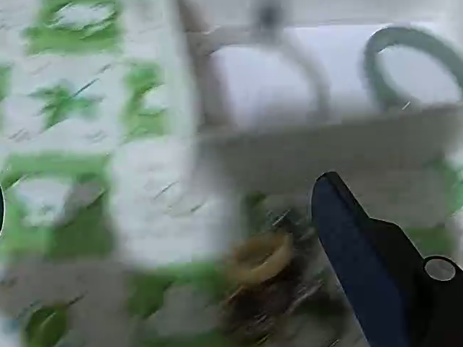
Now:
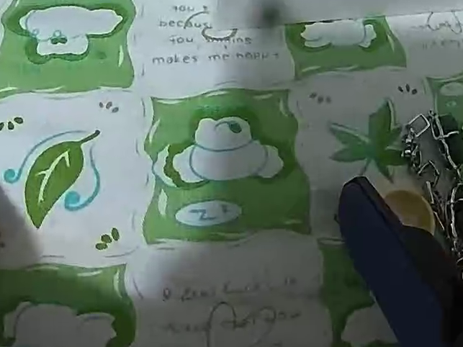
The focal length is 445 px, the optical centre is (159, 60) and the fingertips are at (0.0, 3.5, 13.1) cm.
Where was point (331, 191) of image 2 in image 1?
[277, 342]
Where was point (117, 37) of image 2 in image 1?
[97, 211]
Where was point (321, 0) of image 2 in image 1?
[277, 180]
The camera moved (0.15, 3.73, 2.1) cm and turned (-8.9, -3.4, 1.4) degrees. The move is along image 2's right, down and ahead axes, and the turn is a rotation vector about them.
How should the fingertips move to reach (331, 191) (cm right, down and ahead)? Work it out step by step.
Same point in image 1: (277, 342)
Lens distortion: too large to triangulate
Depth by eye ~ 11.2 cm
Right of the camera ~ 4.7 cm
Down from the camera ~ 3.6 cm
Offset = (right, down, depth) - fingertips = (4.7, 3.6, 11.2) - (0.0, 3.5, 13.1) = (4.7, 0.1, -1.9) cm
Would closing now pinch that exact spot? maybe
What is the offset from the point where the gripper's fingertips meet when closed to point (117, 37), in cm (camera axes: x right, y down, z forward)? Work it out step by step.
Same point in image 1: (97, 211)
Lens distortion: small
With the camera's turn undone = (97, 211) rotated by (8.9, 3.4, -1.4) degrees = (128, 138)
Disparity in y = 138 - 37 = 101 px
Pixels from centre = 138 - 60 = 78 px
Depth = (focal length * move down - pixels from centre * move ahead) / disparity = (445 * 3.73 - 78 * 2.1) / 101 = (1659.85 - 163.8) / 101 = 1496.05 / 101 = 14.8 cm
Right of the camera = (x - centre x) * depth / focal length = (117 - 159) * 14.8 / 445 = -1.4 cm
Down from the camera = (y - centre y) * depth / focal length = (37 - 60) * 14.8 / 445 = -0.8 cm
Offset = (right, down, depth) - fingertips = (-1.4, -0.8, 14.8) - (0.0, 3.5, 13.1) = (-1.4, -4.3, 1.7) cm
Would closing now pinch that exact spot? no
